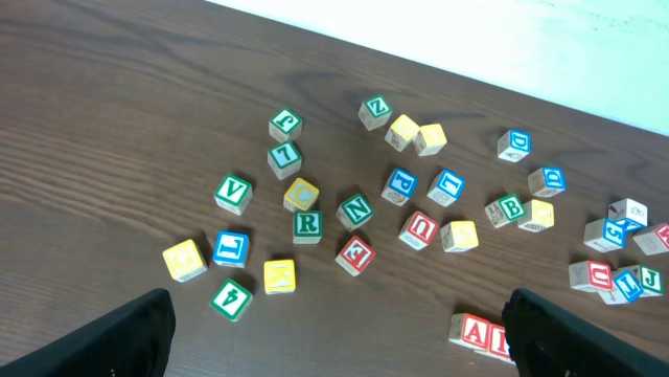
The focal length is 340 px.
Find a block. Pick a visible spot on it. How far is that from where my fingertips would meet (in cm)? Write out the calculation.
Where the fingertips would meet: at (333, 309), depth ~ 9.5 cm
Block: at (356, 254), depth ~ 36.3 cm
Forward = object depth - fingertip depth = 36.3 - 9.5 = 26.8 cm
Right of the fingertips ~ 2.2 cm
Down from the fingertips ~ 3.7 cm
Distance = sqrt(forward**2 + right**2 + down**2) = sqrt(26.8**2 + 2.2**2 + 3.7**2) = 27.1 cm
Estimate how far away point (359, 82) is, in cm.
49.1
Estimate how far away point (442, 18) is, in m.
0.453
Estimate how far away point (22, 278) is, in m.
0.330
